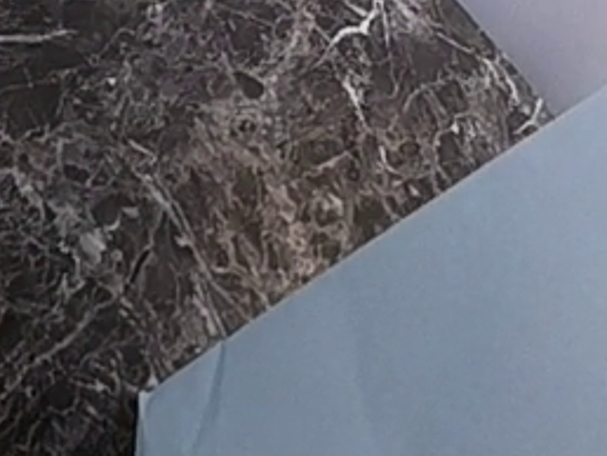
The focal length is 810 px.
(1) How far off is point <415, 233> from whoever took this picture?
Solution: Approx. 18.4 centimetres.
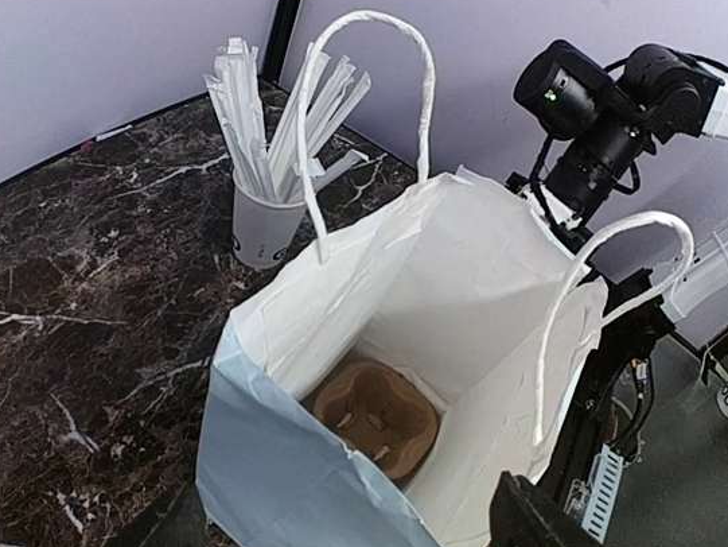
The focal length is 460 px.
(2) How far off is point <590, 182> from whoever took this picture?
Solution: Approx. 36.7 centimetres.
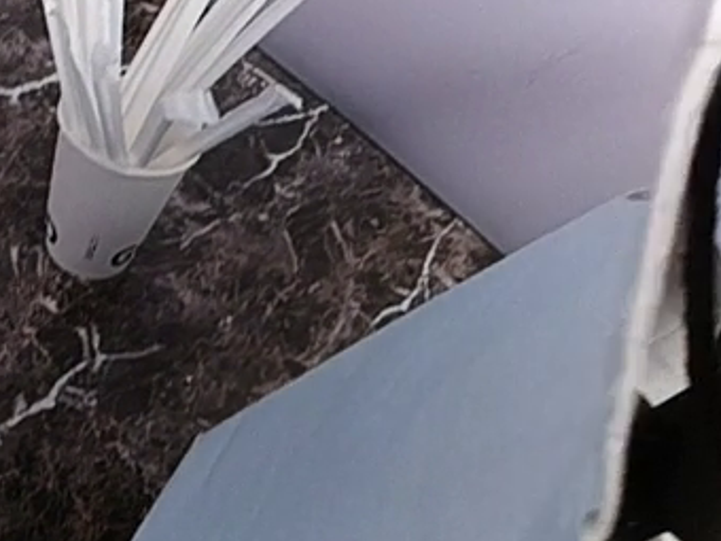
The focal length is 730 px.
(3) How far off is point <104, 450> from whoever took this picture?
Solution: Approx. 38.3 centimetres.
